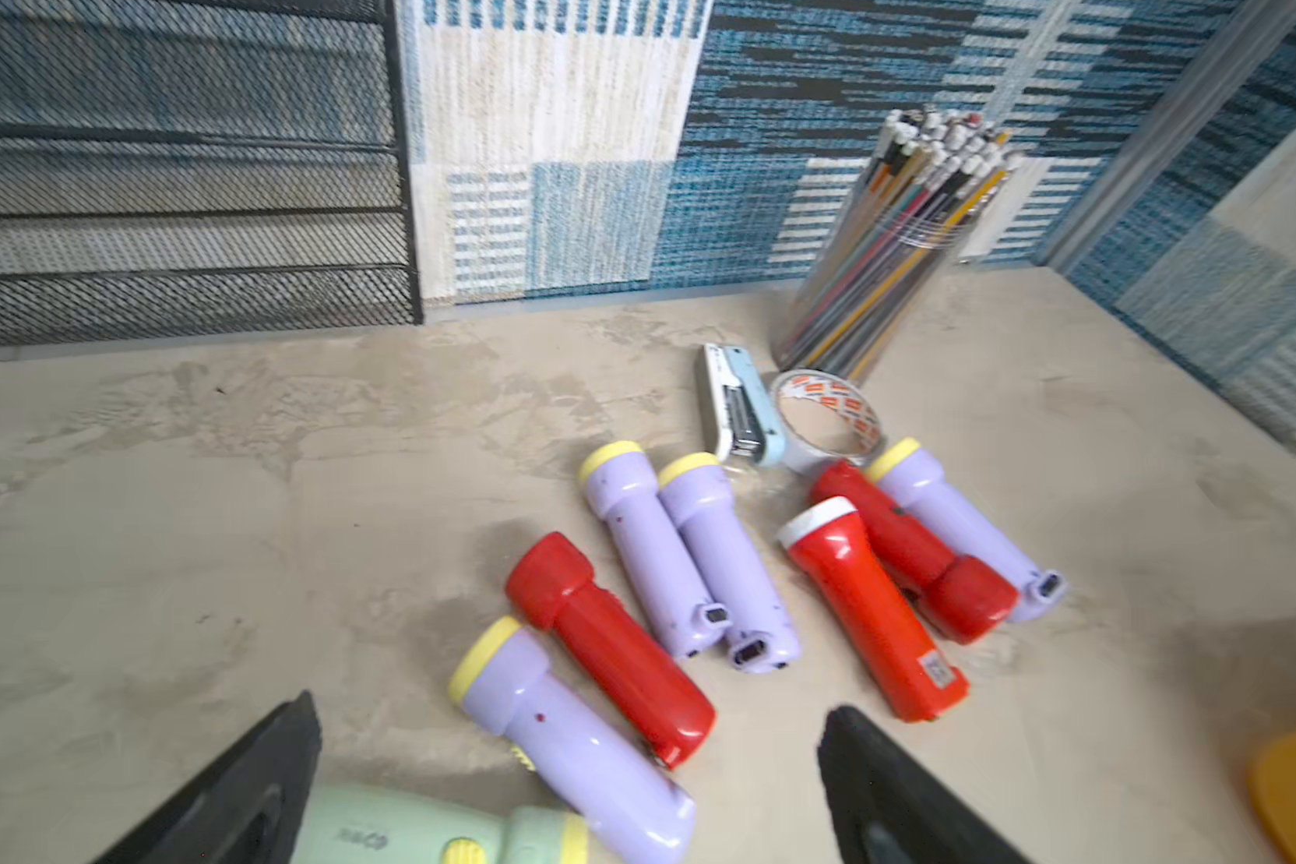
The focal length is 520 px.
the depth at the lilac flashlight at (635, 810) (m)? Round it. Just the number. 0.23
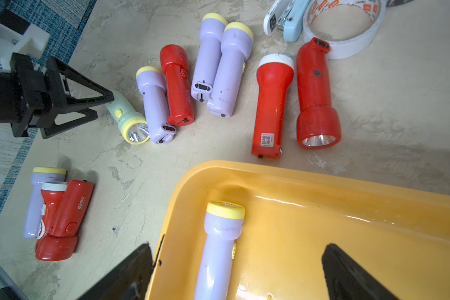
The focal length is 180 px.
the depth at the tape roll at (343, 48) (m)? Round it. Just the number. 0.22
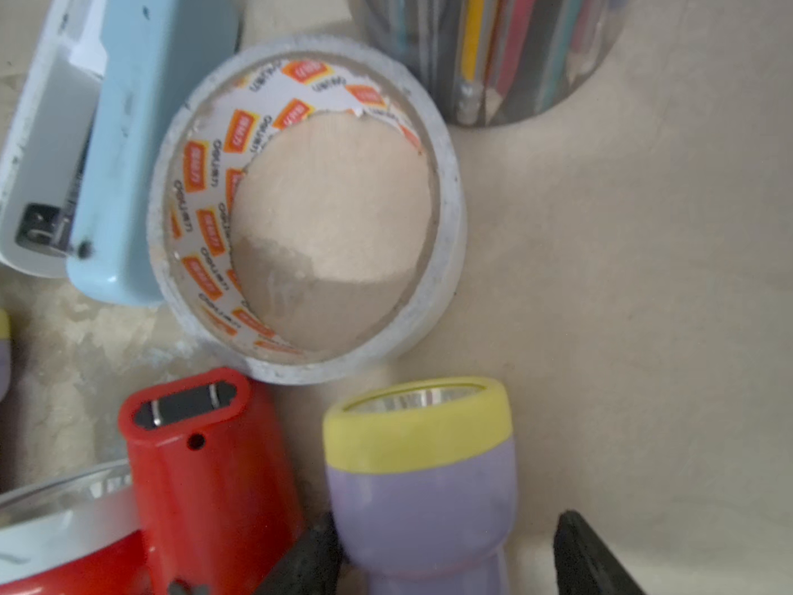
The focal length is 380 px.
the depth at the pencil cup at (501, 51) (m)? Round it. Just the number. 0.09
